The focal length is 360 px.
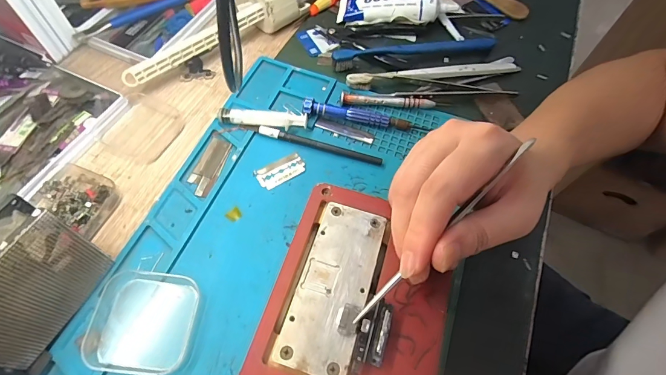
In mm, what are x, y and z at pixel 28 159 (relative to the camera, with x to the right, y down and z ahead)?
(-265, -24, 312)

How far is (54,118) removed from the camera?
0.33 meters

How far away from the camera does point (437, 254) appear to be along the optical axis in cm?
18.0

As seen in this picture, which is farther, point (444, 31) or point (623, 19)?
point (623, 19)

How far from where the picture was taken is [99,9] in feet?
1.32

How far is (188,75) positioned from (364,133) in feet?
0.64

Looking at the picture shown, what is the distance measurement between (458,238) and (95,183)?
29.8cm

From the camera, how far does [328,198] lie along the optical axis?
242 millimetres

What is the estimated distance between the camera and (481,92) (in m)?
0.36

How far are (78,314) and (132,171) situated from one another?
12.3 cm

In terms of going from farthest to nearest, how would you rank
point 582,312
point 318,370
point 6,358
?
point 582,312 > point 6,358 > point 318,370

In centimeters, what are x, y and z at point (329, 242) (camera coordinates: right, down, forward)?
(-0.2, 3.4, 22.3)

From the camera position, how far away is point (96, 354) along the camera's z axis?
23.5 centimetres

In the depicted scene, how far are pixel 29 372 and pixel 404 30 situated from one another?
0.45m

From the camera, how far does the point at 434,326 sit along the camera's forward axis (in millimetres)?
204

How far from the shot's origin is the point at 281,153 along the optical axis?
32.6 centimetres

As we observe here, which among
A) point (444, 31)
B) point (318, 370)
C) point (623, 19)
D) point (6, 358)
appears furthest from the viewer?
point (623, 19)

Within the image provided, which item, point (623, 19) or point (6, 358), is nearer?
point (6, 358)

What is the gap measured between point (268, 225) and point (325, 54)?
0.688 ft

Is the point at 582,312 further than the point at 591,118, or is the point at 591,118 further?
the point at 582,312

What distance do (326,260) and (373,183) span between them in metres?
0.12

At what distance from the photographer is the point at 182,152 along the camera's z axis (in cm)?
33.2

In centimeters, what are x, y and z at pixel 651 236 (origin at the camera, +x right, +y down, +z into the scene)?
(93.5, 14.4, 105.1)
